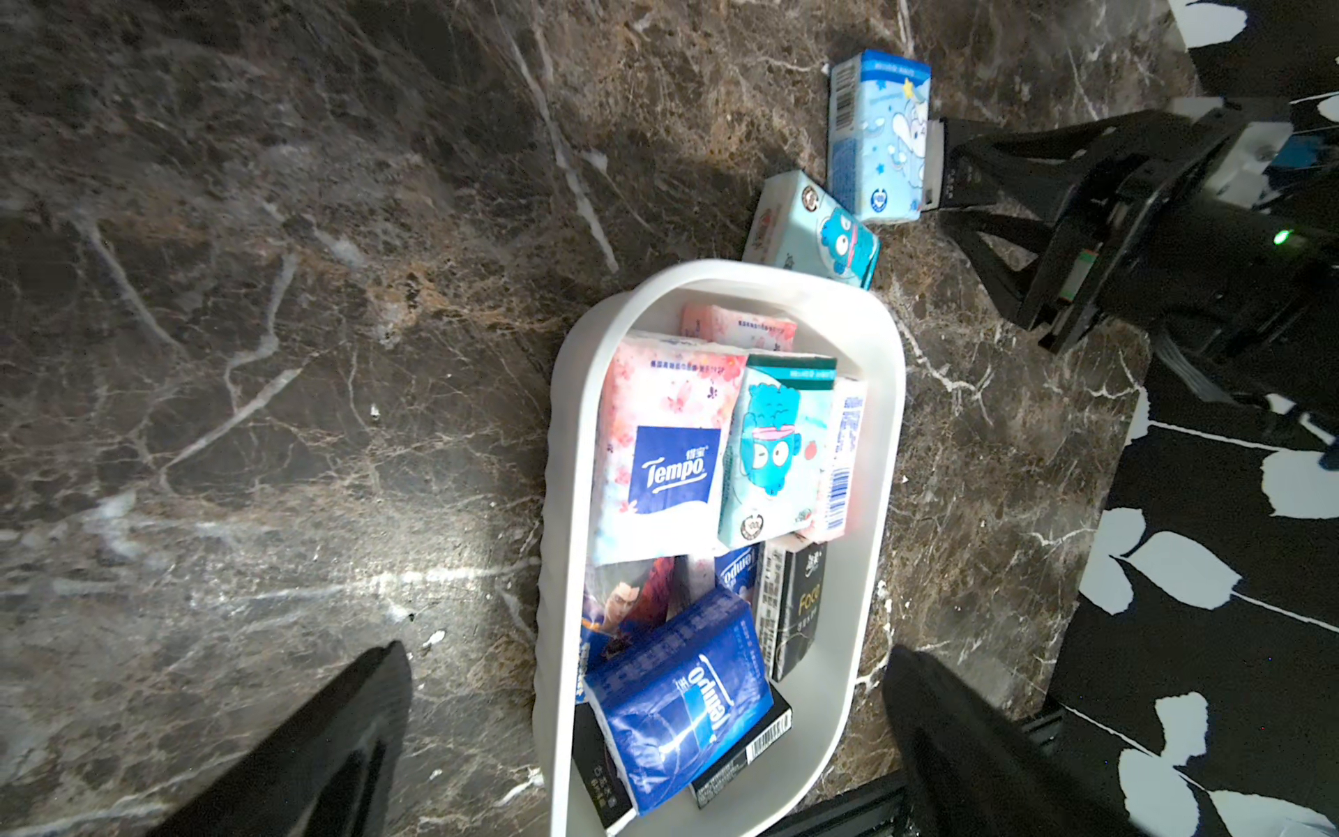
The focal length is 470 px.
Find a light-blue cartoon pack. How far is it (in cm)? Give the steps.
Location: (881, 85)
Opposite edges: (828, 135), (925, 139)
Size in the image = √((925 - 828)² + (139 - 135)²) = 97 px
Physical size ≈ 5.2 cm
Distance from the camera = focal length · physical size / size in the image = 470 · 5.2 / 97 = 25.2 cm
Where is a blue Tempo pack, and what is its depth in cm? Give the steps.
Location: (681, 692)
Opposite edges: (610, 748), (759, 648)
Size in the image = √((759 - 610)² + (748 - 648)²) = 179 px
Physical size ≈ 7.0 cm
Distance from the camera = focal length · physical size / size in the image = 470 · 7.0 / 179 = 18.4 cm
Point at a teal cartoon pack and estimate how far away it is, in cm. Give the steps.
Location: (783, 408)
Opposite edges: (763, 539), (788, 354)
Size in the image = √((788 - 763)² + (539 - 354)²) = 187 px
Physical size ≈ 7.1 cm
Distance from the camera = focal length · physical size / size in the image = 470 · 7.1 / 187 = 17.8 cm
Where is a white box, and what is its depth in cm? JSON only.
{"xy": [848, 329], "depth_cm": 21.3}
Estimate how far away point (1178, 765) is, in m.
0.584
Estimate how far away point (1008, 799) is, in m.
0.064
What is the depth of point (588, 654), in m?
0.194
